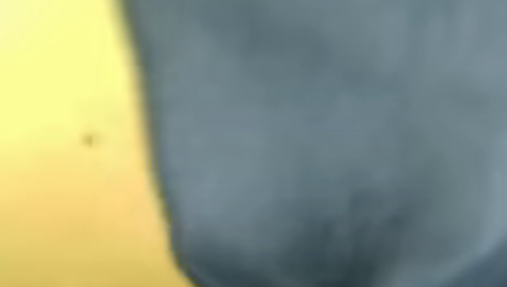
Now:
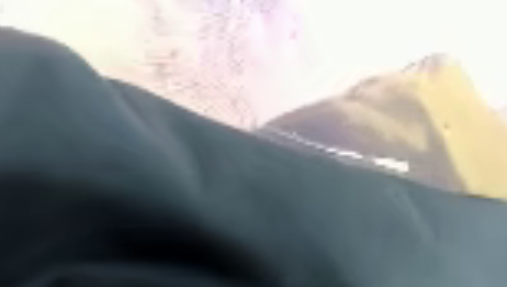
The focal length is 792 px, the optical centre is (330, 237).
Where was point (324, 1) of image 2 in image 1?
out of view
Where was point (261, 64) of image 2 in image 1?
out of view
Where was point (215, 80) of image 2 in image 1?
out of view
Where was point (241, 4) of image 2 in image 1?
out of view
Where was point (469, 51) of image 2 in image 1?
out of view
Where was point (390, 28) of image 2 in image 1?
out of view
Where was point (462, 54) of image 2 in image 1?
out of view
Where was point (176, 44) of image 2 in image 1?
out of view
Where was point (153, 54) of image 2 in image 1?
out of view
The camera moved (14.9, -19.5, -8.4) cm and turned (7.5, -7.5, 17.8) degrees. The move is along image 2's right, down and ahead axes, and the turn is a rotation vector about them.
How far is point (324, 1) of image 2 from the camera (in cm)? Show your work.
In image 1: out of view, so can't triangulate
Estimated depth ≈ 20.8 cm
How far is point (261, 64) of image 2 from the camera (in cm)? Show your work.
In image 1: out of view, so can't triangulate
Estimated depth ≈ 20.3 cm
